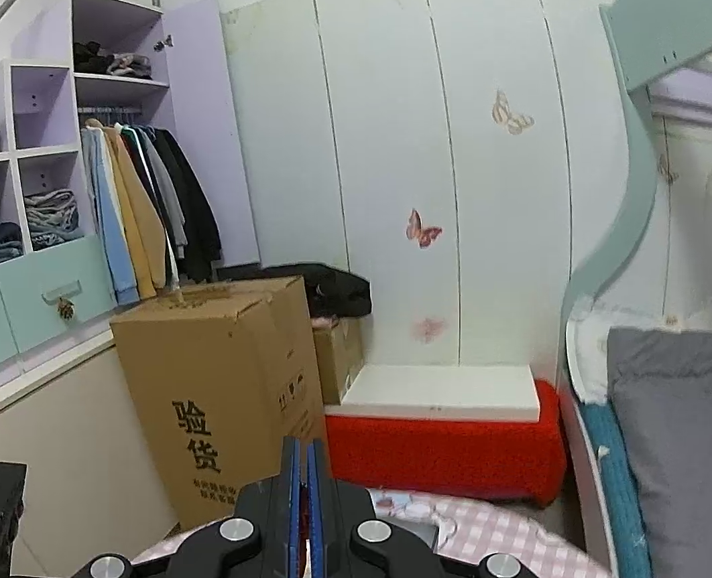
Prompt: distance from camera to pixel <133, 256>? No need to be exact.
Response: 110 cm.

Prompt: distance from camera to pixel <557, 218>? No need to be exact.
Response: 126 cm.

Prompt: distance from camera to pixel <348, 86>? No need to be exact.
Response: 133 cm.

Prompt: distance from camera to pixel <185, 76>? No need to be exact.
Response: 137 cm.

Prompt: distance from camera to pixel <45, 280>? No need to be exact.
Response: 87 cm.

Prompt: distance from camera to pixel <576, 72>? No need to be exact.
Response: 110 cm.

